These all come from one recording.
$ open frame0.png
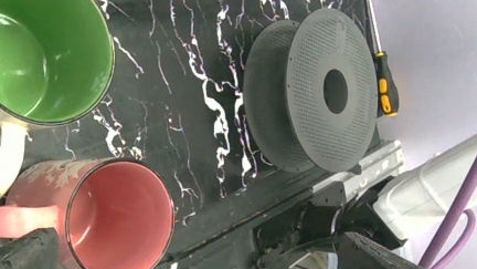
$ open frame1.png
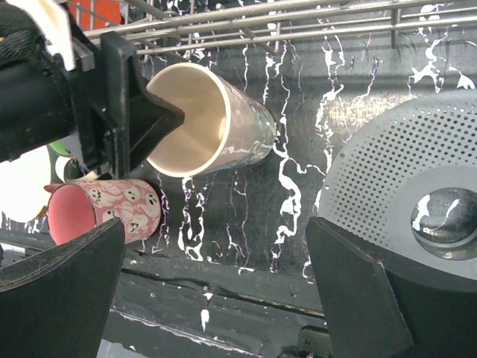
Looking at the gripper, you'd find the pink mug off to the left in this shot.
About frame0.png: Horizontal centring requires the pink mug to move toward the right.
